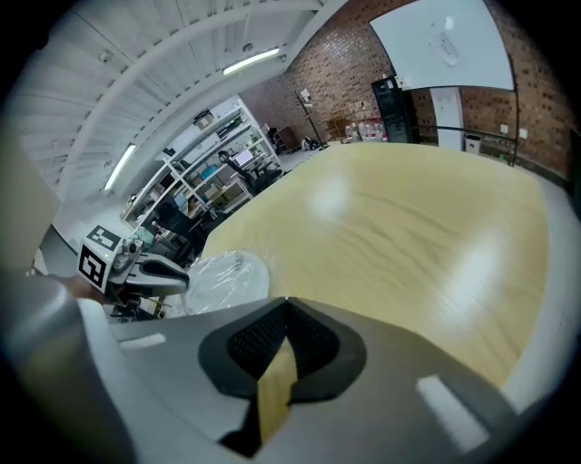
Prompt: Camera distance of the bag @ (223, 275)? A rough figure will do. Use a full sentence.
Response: Looking through the camera, the bag @ (223, 275) is about 9 inches away.

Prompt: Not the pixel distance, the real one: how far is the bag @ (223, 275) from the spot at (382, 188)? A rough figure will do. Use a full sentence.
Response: Between the bag @ (223, 275) and the spot at (382, 188), the distance is 12 inches.

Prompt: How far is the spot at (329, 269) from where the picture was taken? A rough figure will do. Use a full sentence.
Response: The camera is separated from the spot at (329, 269) by 6 inches.

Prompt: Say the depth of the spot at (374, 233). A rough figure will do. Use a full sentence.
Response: Along the camera's viewing axis, the spot at (374, 233) is 6 inches out.

